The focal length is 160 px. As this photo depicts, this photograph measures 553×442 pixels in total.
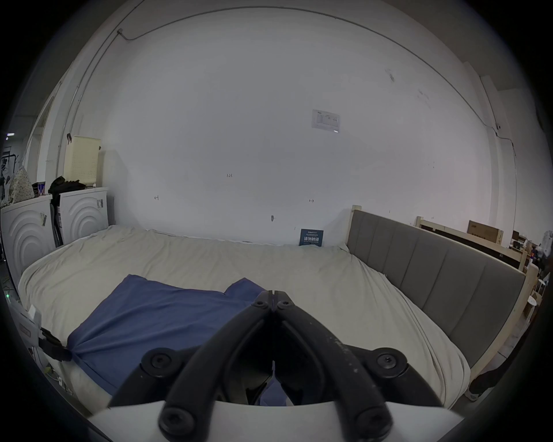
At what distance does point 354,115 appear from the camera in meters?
1.047

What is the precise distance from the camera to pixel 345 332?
0.381m

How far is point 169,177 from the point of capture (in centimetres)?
108.4

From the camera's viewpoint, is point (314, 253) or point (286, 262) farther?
point (314, 253)

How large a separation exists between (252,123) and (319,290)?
1.129 metres

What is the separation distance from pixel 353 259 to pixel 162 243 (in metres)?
1.182

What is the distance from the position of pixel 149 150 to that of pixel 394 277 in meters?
1.856

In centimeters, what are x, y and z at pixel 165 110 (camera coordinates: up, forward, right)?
(94.3, 95.5, -94.2)

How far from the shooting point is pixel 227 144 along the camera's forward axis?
41.92 inches

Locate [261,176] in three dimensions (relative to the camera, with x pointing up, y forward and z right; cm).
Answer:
(32.0, 112.4, -10.4)

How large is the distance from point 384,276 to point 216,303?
2.374ft

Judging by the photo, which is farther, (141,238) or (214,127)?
(214,127)

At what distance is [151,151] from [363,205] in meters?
1.819

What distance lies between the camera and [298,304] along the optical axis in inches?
20.23

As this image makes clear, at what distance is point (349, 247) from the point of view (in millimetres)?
1072

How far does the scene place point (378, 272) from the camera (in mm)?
678

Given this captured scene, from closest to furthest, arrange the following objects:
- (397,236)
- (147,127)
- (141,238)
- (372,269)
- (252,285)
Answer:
1. (252,285)
2. (397,236)
3. (372,269)
4. (141,238)
5. (147,127)

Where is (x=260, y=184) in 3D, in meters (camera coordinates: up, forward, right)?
(0.263, 1.134, -0.116)

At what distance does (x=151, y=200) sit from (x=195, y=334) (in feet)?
4.055

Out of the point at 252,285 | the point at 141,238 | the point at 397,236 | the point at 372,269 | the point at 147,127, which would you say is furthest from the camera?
the point at 147,127

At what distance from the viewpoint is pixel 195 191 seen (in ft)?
3.666

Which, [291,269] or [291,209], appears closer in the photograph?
[291,269]

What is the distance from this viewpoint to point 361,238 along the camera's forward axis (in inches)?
36.78
